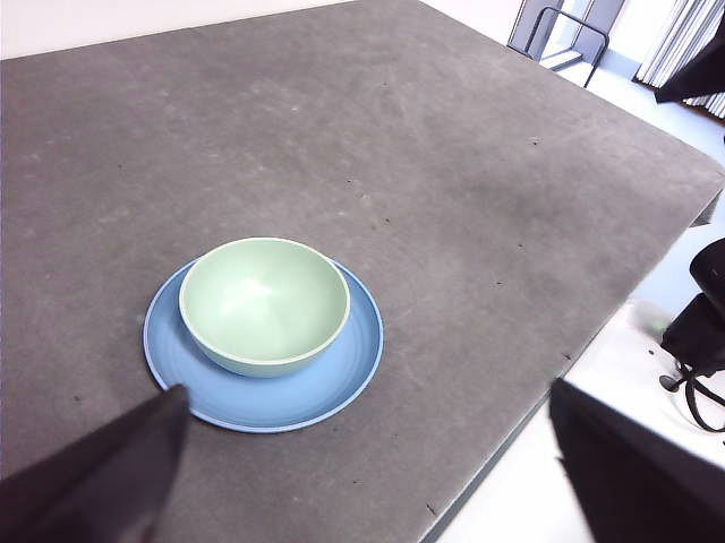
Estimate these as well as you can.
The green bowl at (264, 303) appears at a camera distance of four hundred eighty-two millimetres.
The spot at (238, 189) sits five hundred ninety-eight millimetres from the camera.
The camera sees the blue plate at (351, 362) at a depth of four hundred fifty-five millimetres.
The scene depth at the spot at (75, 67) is seven hundred nine millimetres.
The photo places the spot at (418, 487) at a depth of three hundred ninety-six millimetres.
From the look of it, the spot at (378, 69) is eight hundred eighty-four millimetres from the camera.
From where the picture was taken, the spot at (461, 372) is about four hundred seventy-seven millimetres away.
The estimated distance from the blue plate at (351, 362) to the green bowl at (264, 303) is one hundred one millimetres.
